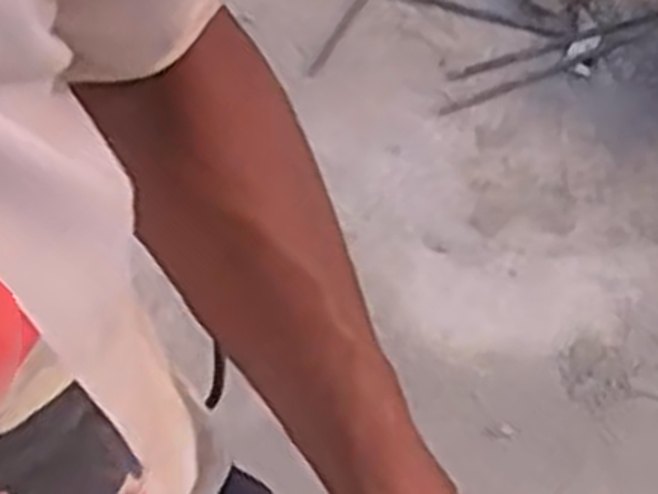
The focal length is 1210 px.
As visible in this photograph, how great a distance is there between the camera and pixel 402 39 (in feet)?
5.942

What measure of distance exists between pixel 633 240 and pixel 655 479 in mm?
322

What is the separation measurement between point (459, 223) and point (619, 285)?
225 mm

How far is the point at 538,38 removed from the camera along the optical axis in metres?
1.789

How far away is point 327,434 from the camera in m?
0.474

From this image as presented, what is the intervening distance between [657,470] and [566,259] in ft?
0.975

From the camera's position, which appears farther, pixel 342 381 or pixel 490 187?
pixel 490 187

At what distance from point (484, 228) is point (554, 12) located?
397 mm

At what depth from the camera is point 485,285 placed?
155.0cm

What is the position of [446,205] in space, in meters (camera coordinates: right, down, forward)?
(0.159, -0.056, 1.627)

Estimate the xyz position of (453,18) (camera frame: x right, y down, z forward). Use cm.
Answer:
(18.9, -34.7, 181.6)

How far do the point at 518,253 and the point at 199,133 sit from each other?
1.166 metres

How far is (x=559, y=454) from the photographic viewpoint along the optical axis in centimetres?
143.9

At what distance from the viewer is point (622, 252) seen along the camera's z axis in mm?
1565

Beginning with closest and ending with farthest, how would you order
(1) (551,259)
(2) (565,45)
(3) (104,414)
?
(3) (104,414) → (1) (551,259) → (2) (565,45)

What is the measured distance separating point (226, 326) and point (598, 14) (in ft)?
4.717

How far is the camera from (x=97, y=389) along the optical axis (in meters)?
0.339

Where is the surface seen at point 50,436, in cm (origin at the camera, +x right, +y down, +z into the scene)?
(-7.5, 5.1, 33.6)

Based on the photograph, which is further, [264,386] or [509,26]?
[509,26]

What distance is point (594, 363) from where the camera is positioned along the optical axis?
1.495 meters

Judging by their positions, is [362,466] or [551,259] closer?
[362,466]

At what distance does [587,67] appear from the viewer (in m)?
1.746

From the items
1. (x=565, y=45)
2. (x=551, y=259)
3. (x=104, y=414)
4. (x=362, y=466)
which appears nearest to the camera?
(x=104, y=414)
